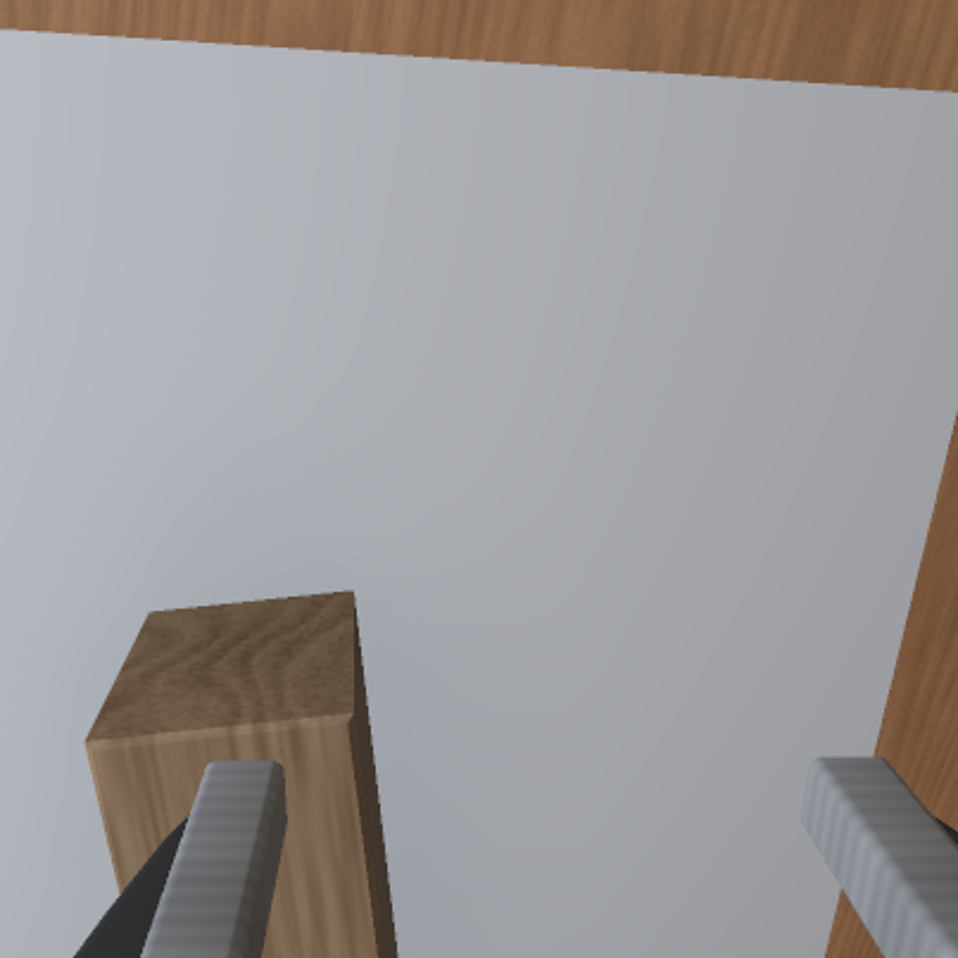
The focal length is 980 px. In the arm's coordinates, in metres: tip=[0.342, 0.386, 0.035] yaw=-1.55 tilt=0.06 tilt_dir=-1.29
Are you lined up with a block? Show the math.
Block: at (324, 918)
Going straight down, the gripper lands at: (486, 614)
Gap right in the picture ≈ -0.028 m
Gap up in the picture ≈ -0.026 m
Picture right, in the arm's axes = (cos(yaw), sin(yaw)) = (cos(-1.55), sin(-1.55)) = (0.021, -1.000)
Picture up, in the arm's axes = (-sin(yaw), cos(yaw)) = (1.000, 0.021)
Move = gap right · picture right + gap up · picture up = -0.028 · (0.021, -1.000) + (-0.026) · (1.000, 0.021) = (-0.027, 0.027) m
Goal = tip + move = (0.342, 0.386) + (-0.027, 0.027) = (0.315, 0.413) m
Length of the move = √((-0.027)² + 0.027²) = 0.038 m
Lined up (within 0.02 m)? 0.038 ≥ 0.02, so no
